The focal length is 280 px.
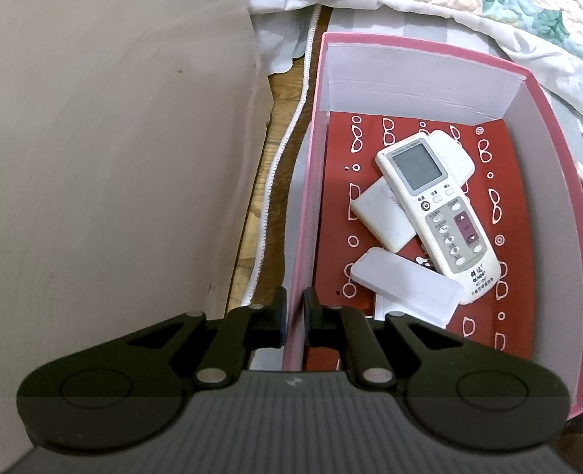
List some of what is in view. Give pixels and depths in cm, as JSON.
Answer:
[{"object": "white remote control", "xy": [437, 210], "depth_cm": 20.1}, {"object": "translucent lid", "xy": [407, 285], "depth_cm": 18.8}, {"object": "pink box", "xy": [410, 43], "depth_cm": 18.1}, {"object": "white flat case", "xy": [384, 217], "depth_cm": 20.9}, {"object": "tan cardboard sheet", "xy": [118, 145], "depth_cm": 10.5}]

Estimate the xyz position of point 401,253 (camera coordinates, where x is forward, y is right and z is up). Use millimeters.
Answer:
(209, 85, -13)

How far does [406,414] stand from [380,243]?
7.02 inches

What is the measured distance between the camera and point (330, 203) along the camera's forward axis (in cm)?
23.7

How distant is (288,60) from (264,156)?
153 millimetres

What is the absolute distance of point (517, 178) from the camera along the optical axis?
200mm

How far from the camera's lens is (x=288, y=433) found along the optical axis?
0.04m

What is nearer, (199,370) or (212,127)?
(199,370)

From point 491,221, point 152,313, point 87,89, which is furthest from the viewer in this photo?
point 491,221

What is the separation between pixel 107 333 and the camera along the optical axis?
0.11 m

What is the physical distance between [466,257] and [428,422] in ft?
0.61

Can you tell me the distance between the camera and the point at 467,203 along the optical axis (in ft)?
0.66

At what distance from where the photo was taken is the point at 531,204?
0.625 ft

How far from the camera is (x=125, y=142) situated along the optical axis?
10.9 centimetres

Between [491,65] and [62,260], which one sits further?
[491,65]

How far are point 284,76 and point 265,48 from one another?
0.204 feet

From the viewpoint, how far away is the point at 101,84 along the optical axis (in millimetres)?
86

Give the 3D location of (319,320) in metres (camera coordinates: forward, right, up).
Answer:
(0.098, 0.010, -0.029)
